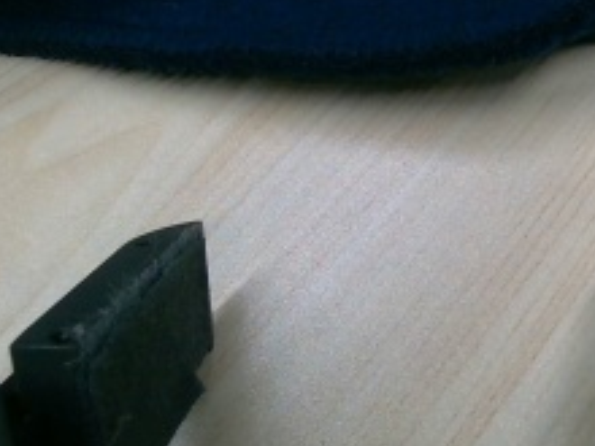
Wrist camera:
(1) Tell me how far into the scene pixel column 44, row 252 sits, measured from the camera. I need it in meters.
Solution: around 0.121 m
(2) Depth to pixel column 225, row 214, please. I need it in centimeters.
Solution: around 12.0 cm
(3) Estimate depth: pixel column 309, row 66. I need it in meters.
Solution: around 0.125 m
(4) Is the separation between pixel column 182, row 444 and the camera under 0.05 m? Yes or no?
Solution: no
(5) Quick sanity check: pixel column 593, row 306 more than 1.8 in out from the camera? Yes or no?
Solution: yes
